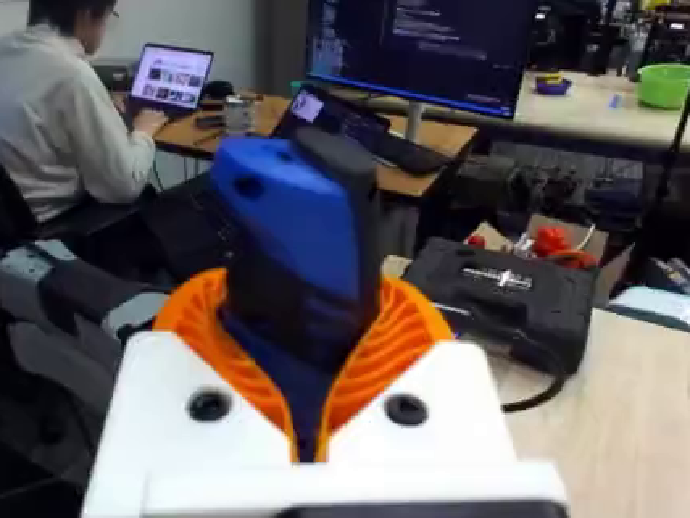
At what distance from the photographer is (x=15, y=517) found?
148.3cm

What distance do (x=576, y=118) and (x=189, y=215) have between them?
150.5 cm

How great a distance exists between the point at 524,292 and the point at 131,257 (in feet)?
3.899

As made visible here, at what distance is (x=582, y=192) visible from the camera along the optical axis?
2739mm

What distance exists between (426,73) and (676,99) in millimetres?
1149

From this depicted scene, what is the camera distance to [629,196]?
104.18 inches

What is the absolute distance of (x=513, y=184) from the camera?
107.89 inches

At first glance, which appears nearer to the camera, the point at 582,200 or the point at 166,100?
the point at 166,100

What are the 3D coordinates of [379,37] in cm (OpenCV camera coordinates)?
(8.9, -58.2, 154.7)

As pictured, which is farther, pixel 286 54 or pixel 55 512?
pixel 286 54

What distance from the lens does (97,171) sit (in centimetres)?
146.4

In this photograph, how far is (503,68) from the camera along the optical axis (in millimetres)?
1400

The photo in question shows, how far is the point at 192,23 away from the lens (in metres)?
3.010

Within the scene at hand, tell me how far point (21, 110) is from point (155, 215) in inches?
23.50

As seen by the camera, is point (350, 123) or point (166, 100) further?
point (166, 100)

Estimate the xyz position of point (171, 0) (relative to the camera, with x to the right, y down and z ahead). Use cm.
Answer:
(-86.6, -129.3, 284.0)

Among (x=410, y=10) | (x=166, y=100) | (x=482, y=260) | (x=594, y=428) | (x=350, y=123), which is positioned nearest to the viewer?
(x=594, y=428)

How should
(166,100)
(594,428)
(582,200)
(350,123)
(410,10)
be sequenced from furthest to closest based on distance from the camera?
1. (582,200)
2. (166,100)
3. (410,10)
4. (350,123)
5. (594,428)

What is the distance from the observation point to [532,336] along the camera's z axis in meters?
0.698

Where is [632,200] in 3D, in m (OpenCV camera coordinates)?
(1.209, -0.249, 2.619)

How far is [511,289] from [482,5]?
2.898 feet

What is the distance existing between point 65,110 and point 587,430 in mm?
1318

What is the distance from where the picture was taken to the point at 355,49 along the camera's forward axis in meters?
1.600
